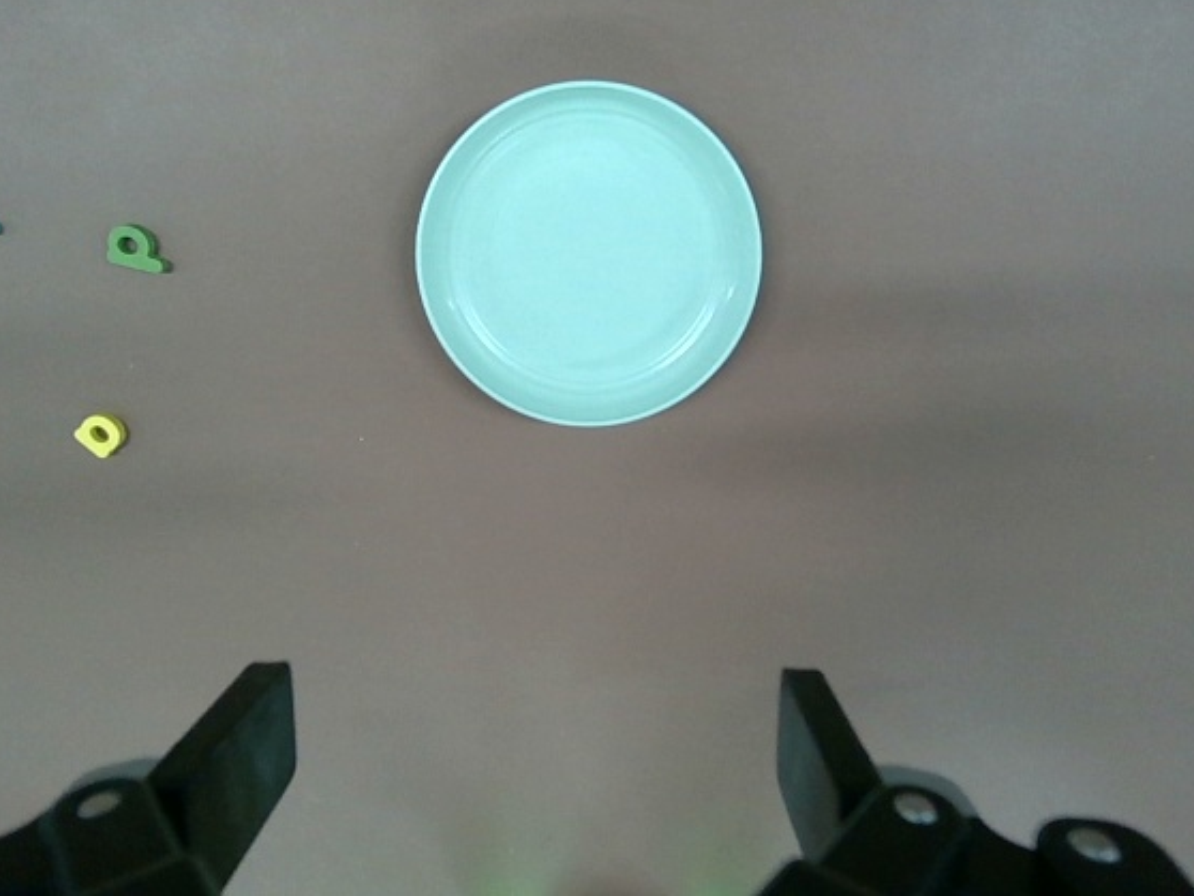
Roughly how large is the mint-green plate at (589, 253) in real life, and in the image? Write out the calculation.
Actual span ≈ 19.8 cm
Edges: (589, 82), (589, 426)
Apparent span = 426 − 82 = 344 px
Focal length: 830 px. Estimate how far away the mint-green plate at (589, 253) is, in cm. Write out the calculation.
Distance from the camera = focal length × actual span ÷ apparent span = 830 × 19.8 ÷ 344 = 47.8 cm
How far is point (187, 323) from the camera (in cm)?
50.5
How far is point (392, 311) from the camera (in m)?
0.505
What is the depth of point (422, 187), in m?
0.485
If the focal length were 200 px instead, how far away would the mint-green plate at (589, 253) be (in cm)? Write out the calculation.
Distance from the camera = focal length × actual span ÷ apparent span = 200 × 19.8 ÷ 344 = 11.5 cm
